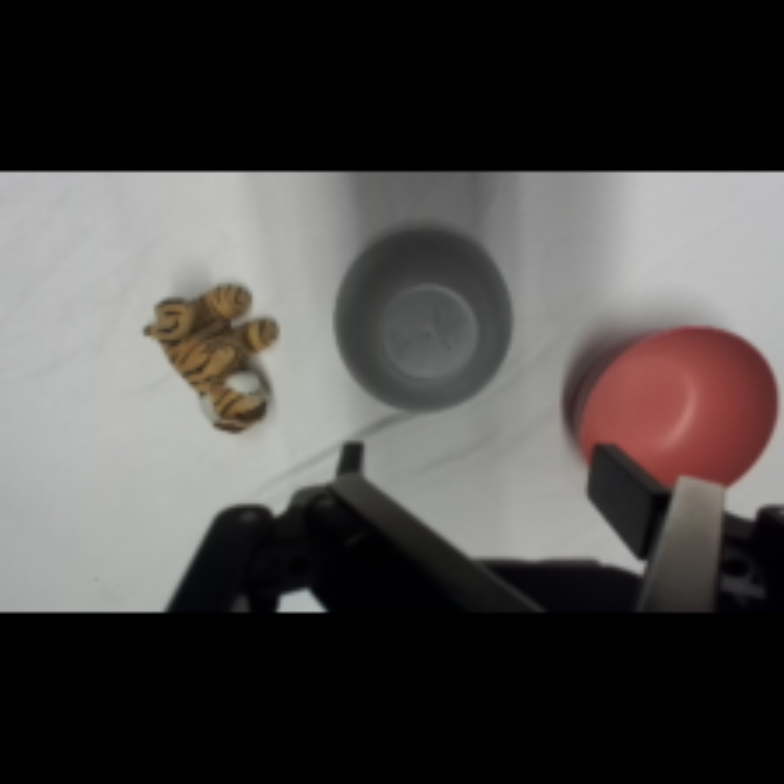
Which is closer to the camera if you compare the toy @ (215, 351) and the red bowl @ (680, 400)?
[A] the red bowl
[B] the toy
B
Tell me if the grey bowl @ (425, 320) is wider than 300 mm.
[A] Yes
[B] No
B
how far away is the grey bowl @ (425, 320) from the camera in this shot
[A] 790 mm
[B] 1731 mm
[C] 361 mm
C
